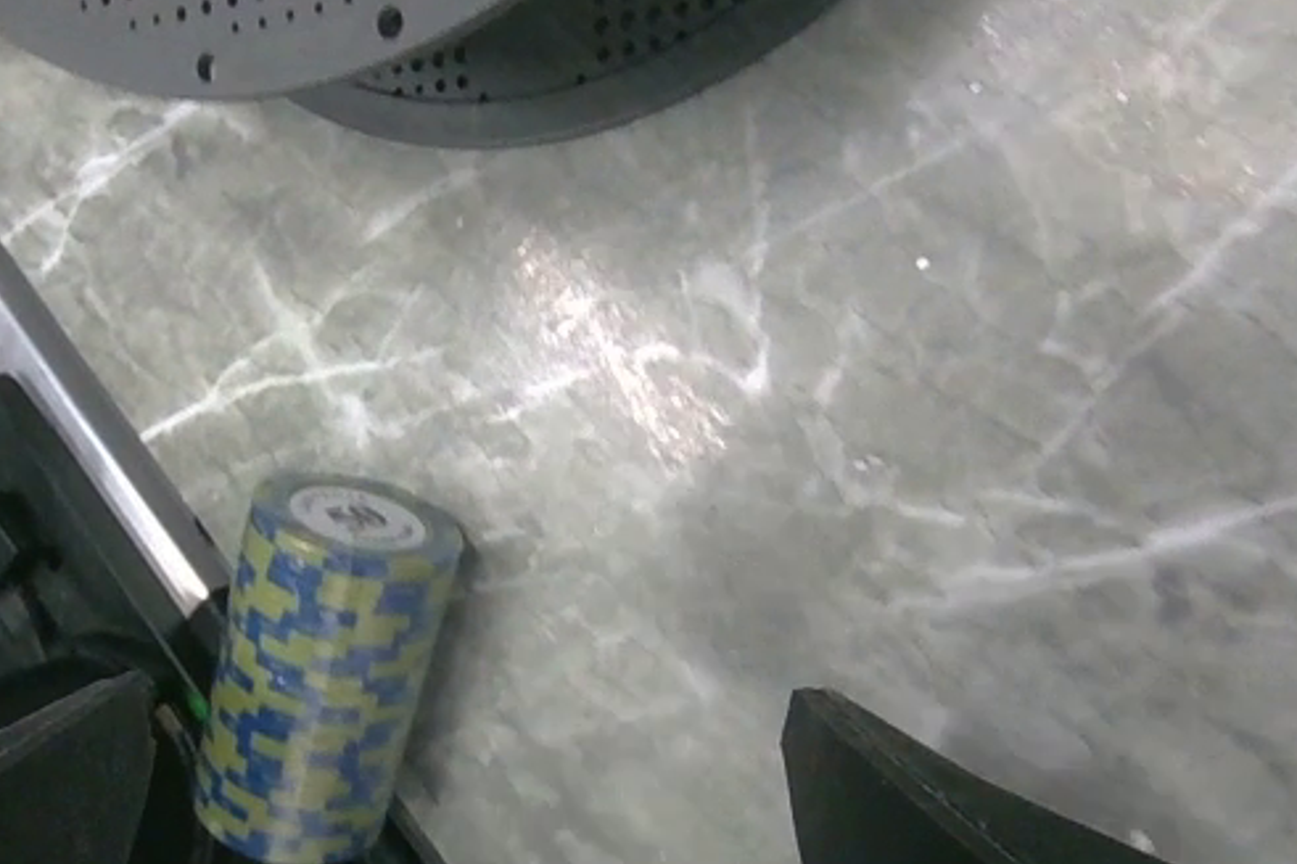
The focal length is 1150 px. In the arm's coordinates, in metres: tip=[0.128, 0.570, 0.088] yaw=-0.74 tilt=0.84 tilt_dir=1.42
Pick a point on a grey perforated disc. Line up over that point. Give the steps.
Grey perforated disc: at (170, 11)
Spot straight below the gripper: (678, 600)
Gap right in the picture ≈ -0.044 m
Gap up in the picture ≈ 0.088 m
Picture right, in the arm's axes = (cos(yaw), sin(yaw)) = (cos(-0.74), sin(-0.74)) = (0.738, -0.674)
Picture up, in the arm's axes = (-sin(yaw), cos(yaw)) = (0.674, 0.738)
Move = gap right × picture right + gap up × picture up = -0.044 × (0.738, -0.674) + 0.088 × (0.674, 0.738) = (0.027, 0.095) m
Target = tip + move = (0.128, 0.570) + (0.027, 0.095) = (0.155, 0.665) m
Length of the move = √(0.027² + 0.095²) = 0.099 m
Already lined up (within 0.02 m)? 0.099 ≥ 0.02, so no
